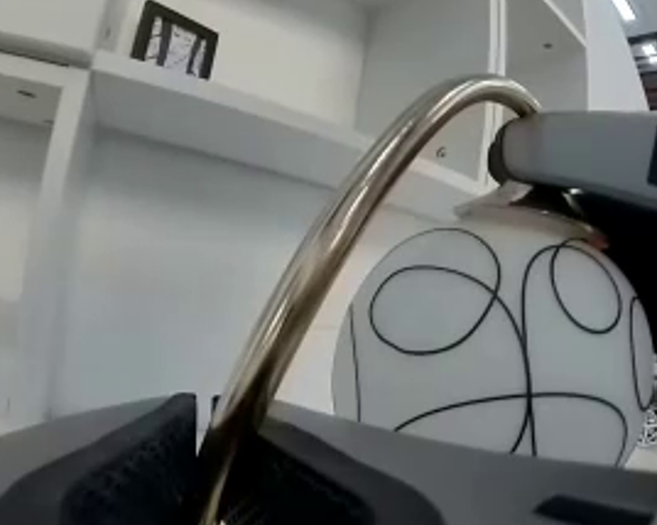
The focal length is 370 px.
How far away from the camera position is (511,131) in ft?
0.484

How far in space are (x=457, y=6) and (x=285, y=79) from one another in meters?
0.257

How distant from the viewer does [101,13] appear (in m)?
0.166

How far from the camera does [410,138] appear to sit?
0.327ft

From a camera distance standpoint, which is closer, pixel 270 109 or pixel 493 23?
pixel 270 109

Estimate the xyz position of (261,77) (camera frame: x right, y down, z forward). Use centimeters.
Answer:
(-8.5, -26.5, 48.7)

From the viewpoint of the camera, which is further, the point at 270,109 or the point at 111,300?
the point at 111,300

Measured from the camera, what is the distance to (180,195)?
0.456 metres

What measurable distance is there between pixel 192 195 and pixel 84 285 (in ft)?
0.626

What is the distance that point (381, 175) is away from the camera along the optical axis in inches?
3.75

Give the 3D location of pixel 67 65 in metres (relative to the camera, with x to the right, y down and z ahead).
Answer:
(-0.159, -0.127, 0.173)

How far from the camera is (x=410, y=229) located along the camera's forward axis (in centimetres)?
69.5

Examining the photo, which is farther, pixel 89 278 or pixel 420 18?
pixel 420 18

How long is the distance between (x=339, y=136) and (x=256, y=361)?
246 mm

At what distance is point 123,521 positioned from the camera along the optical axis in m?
0.066

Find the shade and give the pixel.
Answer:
(503, 339)

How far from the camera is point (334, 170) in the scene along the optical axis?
43.5cm

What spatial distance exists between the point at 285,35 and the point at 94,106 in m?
0.344
